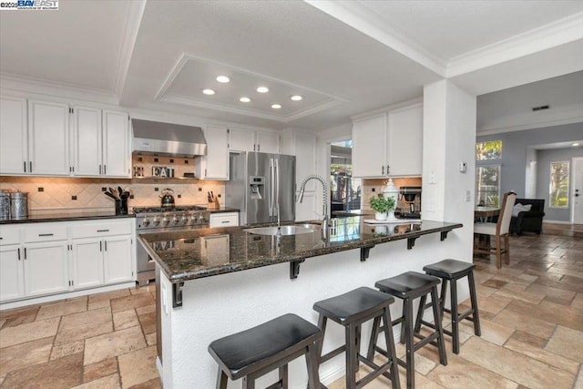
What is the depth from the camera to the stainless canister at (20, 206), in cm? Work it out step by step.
Edges: (18, 192), (19, 220)
Physical size across the line of sight ~ 31.7 cm
Size in the image = sqrt((19 - 18)**2 + (220 - 192)**2) = 28 px
Focal length ~ 280 px
Depth = focal length * physical size / size in the image = 280 * 31.7 / 28 = 317.0 cm
